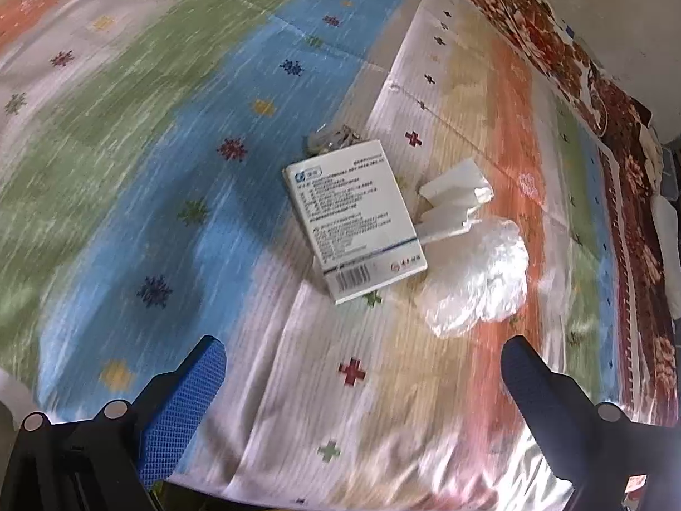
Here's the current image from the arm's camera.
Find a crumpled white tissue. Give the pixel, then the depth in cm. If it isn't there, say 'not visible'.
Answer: [455, 196], 27.9 cm
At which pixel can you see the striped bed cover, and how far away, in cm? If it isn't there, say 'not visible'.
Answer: [106, 129], 18.9 cm
